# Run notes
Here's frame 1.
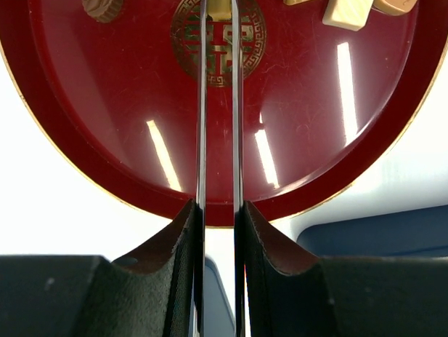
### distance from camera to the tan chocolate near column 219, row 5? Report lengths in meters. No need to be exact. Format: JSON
{"result_m": 0.16}

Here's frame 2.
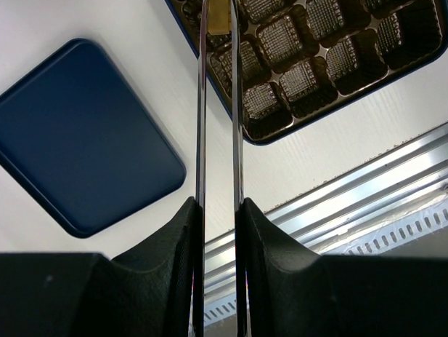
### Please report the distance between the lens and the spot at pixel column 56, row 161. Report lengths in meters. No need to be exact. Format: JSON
{"result_m": 0.34}

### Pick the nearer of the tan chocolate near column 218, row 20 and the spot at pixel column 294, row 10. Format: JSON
{"result": "tan chocolate near column 218, row 20"}

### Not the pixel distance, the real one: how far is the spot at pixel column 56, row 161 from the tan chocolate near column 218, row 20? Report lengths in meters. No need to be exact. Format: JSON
{"result_m": 0.29}

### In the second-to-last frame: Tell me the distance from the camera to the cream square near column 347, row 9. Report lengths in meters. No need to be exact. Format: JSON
{"result_m": 0.18}

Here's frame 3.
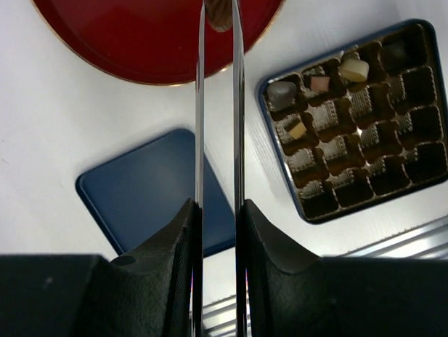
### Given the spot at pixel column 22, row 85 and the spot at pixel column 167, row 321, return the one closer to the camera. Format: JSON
{"result": "spot at pixel column 167, row 321"}

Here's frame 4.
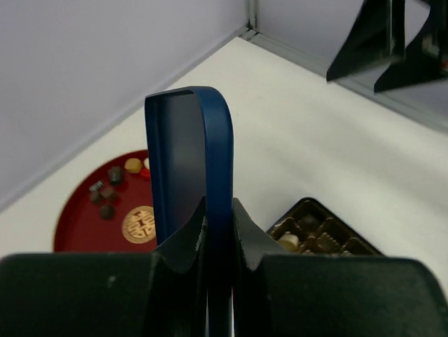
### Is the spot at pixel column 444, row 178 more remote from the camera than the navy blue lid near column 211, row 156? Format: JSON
{"result": true}

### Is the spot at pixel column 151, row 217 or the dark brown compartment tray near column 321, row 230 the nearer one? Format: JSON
{"result": "dark brown compartment tray near column 321, row 230"}

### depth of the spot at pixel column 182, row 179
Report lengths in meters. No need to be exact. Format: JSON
{"result_m": 0.22}

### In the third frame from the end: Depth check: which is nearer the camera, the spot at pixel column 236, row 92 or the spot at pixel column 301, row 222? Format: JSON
{"result": "spot at pixel column 236, row 92"}

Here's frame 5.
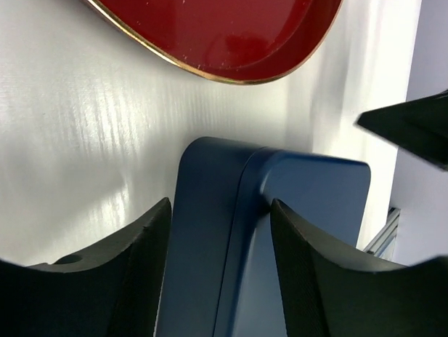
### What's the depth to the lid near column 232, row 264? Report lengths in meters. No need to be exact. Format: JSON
{"result_m": 0.15}

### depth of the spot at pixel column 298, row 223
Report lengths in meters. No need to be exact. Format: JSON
{"result_m": 0.11}

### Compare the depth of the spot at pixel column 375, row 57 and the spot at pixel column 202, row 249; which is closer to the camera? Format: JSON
{"result": "spot at pixel column 202, row 249"}

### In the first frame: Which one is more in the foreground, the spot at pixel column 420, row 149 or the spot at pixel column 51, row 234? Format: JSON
{"result": "spot at pixel column 420, row 149"}

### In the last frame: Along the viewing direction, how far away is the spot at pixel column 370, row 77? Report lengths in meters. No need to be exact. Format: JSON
{"result_m": 0.39}

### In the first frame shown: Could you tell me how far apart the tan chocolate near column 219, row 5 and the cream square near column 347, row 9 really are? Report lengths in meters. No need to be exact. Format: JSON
{"result_m": 0.09}

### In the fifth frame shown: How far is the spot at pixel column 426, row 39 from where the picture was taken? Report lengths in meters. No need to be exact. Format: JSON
{"result_m": 0.59}

